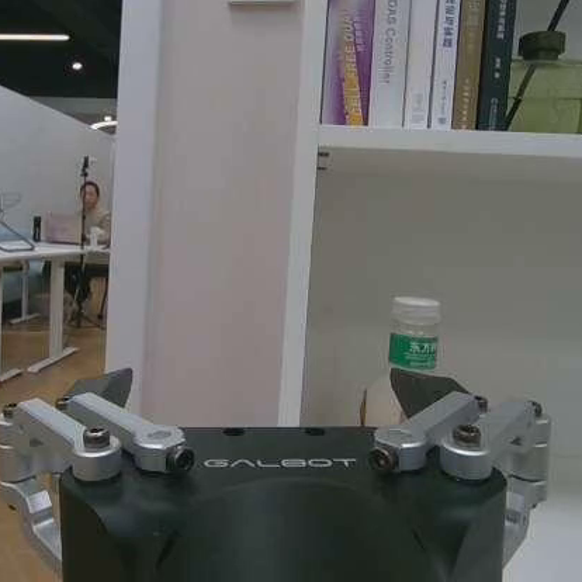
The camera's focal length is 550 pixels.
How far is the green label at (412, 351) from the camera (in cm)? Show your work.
Actual span ~ 3.9 cm
Edge pixels: (390, 350), (436, 354)
Span in the image = sqrt((436 - 390)**2 + (354 - 350)**2) = 46 px
Distance = focal length * actual span / span in the image = 550 * 3.9 / 46 = 46.6 cm
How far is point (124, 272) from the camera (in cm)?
73.6
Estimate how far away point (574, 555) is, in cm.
45.8
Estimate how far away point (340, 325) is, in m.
0.695
